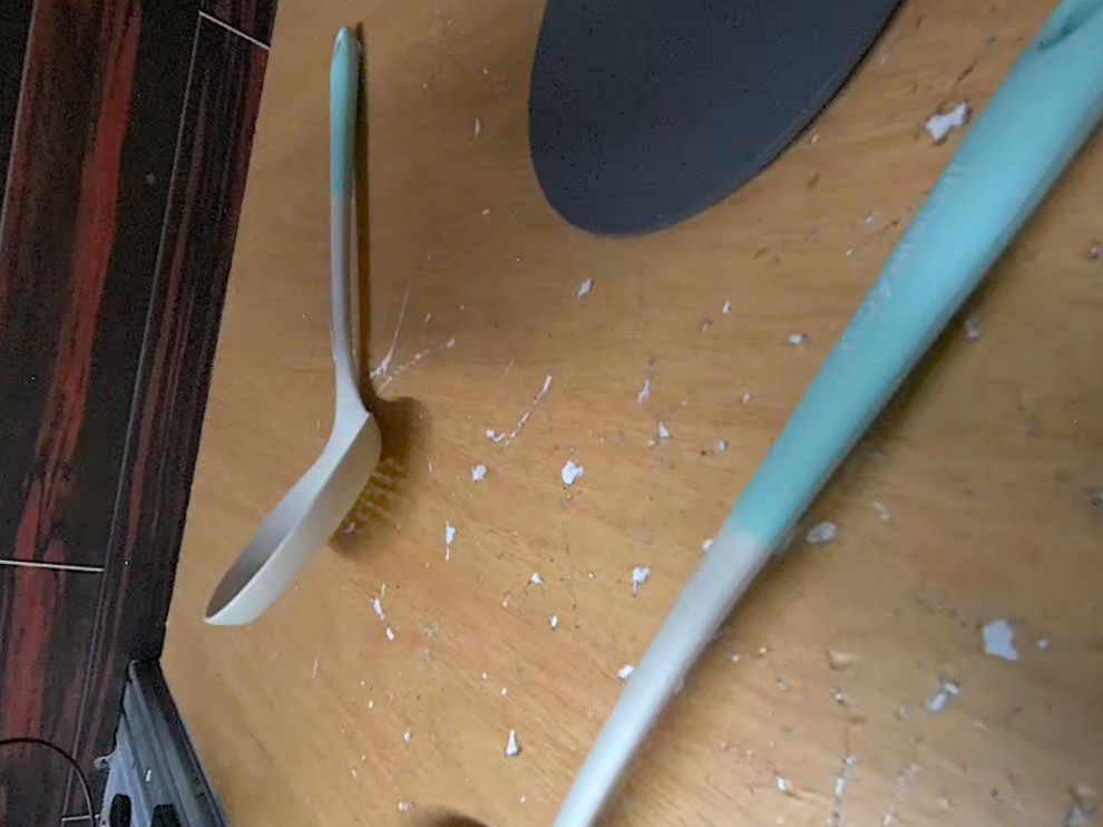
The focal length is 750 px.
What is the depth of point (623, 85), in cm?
22.0
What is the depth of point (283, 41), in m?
0.543
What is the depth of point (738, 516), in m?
0.161
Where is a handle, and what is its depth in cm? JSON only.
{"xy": [1064, 84], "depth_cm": 11.8}
